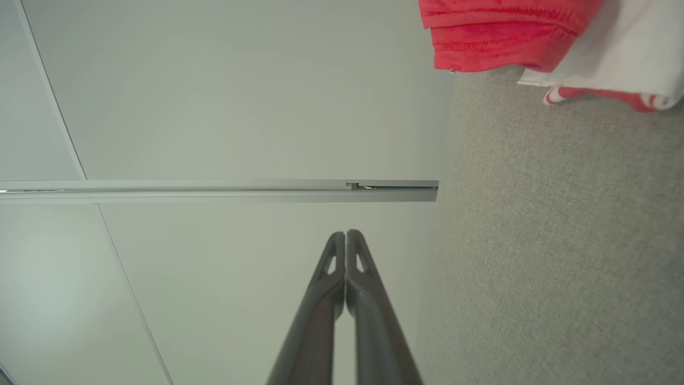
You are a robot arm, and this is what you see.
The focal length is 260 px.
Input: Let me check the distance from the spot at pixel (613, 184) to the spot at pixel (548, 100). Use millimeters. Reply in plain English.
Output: Roughly 66 mm in a straight line.
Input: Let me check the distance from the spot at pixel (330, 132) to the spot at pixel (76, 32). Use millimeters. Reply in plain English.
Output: Roughly 652 mm in a straight line.
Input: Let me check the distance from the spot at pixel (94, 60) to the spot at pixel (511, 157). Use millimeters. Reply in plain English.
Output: Roughly 907 mm in a straight line.
